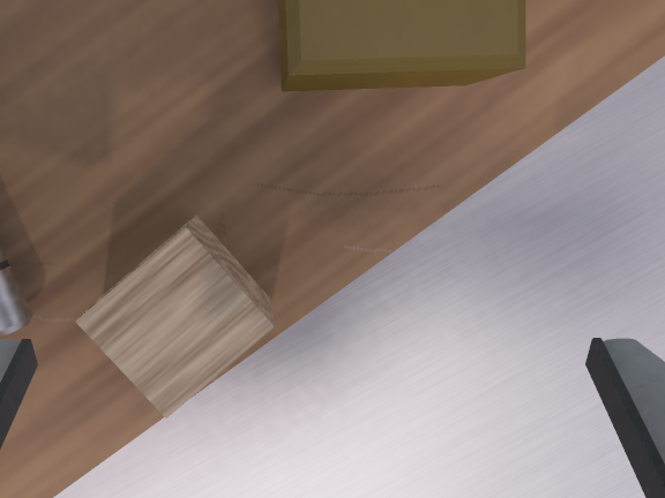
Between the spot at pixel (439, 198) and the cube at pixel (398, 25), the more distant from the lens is the spot at pixel (439, 198).
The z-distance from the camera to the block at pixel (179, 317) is 0.099 m.
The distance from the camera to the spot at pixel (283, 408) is 0.121 m.
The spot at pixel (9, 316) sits 0.105 m from the camera.
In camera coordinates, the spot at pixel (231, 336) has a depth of 0.100 m.
